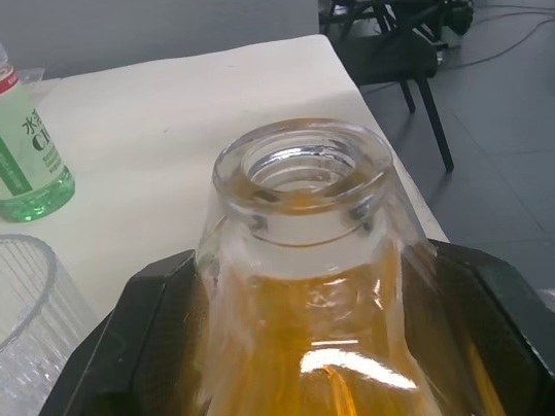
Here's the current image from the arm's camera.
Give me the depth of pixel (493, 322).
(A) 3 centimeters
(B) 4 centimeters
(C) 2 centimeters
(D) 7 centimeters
(D)
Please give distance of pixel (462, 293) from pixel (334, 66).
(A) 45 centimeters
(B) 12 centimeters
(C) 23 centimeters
(A)
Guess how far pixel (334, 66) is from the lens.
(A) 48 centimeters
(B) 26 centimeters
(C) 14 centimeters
(A)
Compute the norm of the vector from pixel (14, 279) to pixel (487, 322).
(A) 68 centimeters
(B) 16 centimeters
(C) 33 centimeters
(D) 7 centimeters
(B)
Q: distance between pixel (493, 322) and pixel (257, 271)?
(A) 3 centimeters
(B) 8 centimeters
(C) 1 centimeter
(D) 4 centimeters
(D)
